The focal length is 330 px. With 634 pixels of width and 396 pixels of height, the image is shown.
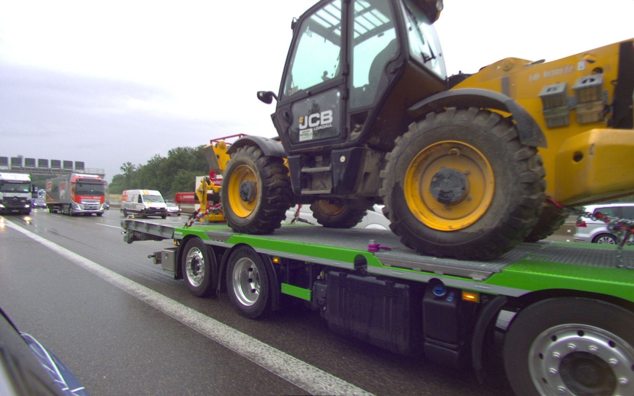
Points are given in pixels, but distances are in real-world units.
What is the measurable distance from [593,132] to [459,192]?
3.20 ft

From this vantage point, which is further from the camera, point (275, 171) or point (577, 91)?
point (275, 171)

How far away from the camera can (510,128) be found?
2.59m

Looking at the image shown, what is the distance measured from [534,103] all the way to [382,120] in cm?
133

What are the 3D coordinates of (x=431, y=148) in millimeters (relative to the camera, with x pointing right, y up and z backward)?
(990, 389, -2726)

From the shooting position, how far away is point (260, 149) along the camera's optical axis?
168 inches

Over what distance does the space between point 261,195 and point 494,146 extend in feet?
8.99

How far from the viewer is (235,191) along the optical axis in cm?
464

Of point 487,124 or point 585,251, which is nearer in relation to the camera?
point 487,124

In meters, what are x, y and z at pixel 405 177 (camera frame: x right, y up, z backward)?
(0.84, 0.17, -2.98)

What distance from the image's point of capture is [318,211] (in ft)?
19.9

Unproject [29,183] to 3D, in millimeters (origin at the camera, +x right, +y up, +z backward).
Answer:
(-27622, 1274, -32253)

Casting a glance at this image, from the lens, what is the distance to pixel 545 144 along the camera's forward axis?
259 centimetres

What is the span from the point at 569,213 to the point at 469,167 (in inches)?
32.3

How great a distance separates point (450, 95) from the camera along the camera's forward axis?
2795 mm

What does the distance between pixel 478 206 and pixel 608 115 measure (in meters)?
1.24

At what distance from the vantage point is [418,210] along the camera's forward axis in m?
2.88

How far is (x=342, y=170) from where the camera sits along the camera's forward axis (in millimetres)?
3412

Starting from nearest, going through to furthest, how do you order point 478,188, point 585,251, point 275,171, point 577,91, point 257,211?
point 478,188 < point 577,91 < point 585,251 < point 275,171 < point 257,211

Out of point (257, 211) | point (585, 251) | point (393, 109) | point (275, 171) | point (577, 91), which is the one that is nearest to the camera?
point (577, 91)

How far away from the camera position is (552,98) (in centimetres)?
270

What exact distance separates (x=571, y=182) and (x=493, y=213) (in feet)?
1.99
